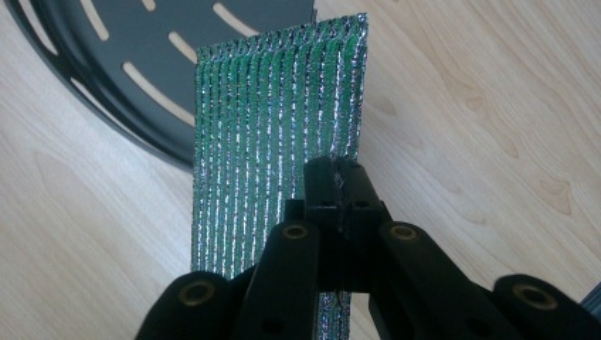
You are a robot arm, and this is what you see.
| sensor-to-pixel x=267, y=128 distance | 13.0 cm |
| measured distance pixel x=172, y=264 to pixel x=431, y=34 | 27.1 cm |
| pixel x=172, y=264 camera distance | 22.8 cm |
| pixel x=24, y=233 z distance from camera | 21.8 cm |
